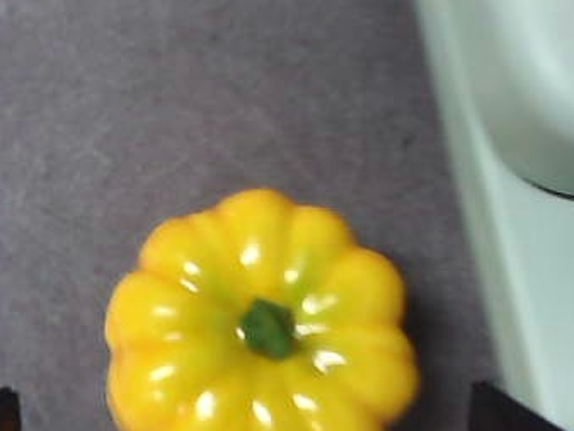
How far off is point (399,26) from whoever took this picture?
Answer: about 26.3 cm
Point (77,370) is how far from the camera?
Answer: about 22.9 cm
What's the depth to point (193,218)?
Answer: about 19.7 cm
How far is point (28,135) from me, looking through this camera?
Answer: about 24.8 cm
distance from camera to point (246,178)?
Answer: about 24.7 cm
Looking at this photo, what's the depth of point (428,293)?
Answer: about 23.9 cm
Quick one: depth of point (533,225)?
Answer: about 18.8 cm
